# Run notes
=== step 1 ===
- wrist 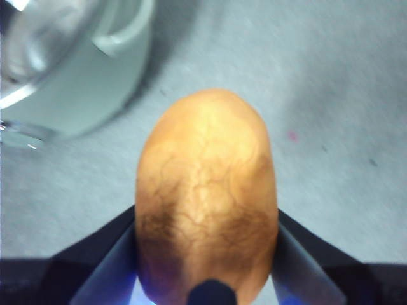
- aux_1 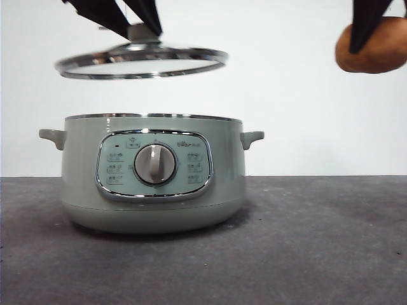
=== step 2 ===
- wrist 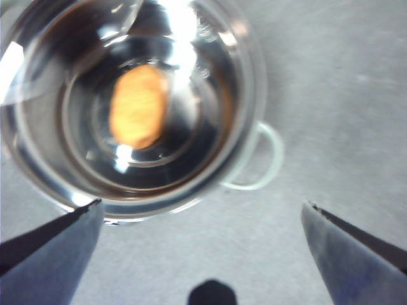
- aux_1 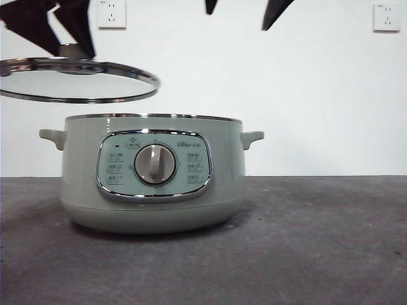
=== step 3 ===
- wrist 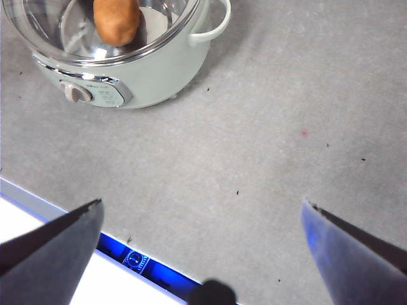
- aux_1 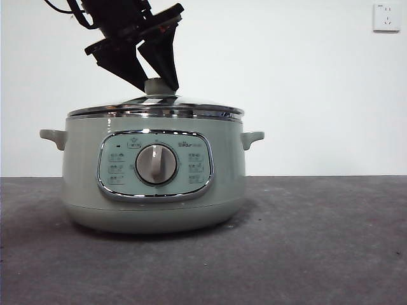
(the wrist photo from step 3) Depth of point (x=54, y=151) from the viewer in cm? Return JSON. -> {"value_cm": 43.1}
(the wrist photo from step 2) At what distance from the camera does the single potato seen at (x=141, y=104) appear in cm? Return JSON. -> {"value_cm": 28.6}
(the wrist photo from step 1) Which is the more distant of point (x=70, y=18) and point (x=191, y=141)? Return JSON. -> {"value": "point (x=70, y=18)"}
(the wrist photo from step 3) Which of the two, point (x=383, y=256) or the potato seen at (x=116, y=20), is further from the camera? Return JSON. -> {"value": "potato seen at (x=116, y=20)"}
